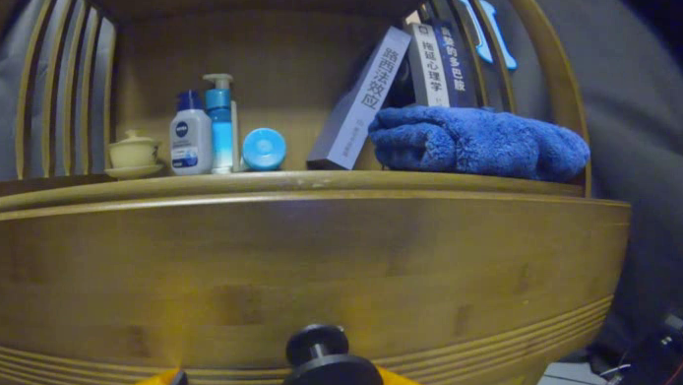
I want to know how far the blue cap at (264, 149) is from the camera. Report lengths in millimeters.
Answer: 218
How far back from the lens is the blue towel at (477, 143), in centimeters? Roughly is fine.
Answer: 20
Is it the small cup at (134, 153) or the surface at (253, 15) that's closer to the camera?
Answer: small cup at (134, 153)
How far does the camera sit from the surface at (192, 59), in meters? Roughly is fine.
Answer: 0.47
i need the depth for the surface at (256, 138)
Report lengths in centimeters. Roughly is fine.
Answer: 22
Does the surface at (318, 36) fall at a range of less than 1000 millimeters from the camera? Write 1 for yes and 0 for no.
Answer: 1
